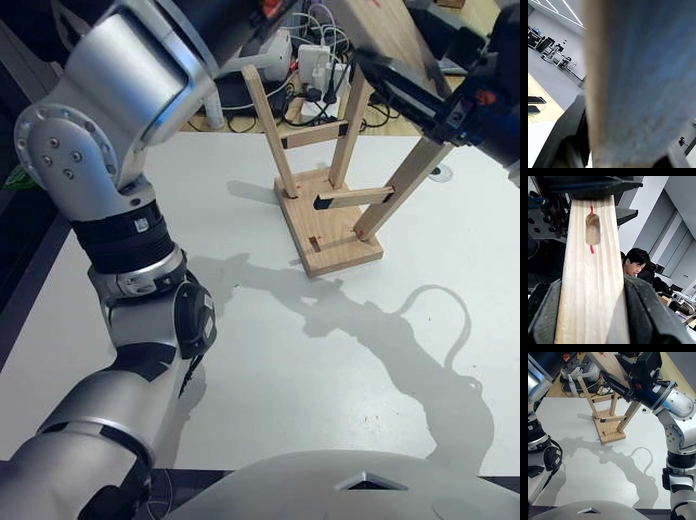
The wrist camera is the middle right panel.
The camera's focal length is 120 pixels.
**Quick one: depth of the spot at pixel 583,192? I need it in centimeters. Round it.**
9 centimeters.

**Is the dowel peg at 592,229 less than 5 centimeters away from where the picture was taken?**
Nope.

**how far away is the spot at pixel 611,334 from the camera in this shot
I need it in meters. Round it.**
0.06 meters.

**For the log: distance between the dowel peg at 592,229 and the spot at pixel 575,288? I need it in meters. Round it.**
0.05 meters.

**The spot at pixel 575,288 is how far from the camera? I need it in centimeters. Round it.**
7 centimeters.

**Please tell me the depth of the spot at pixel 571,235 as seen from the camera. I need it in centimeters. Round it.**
9 centimeters.

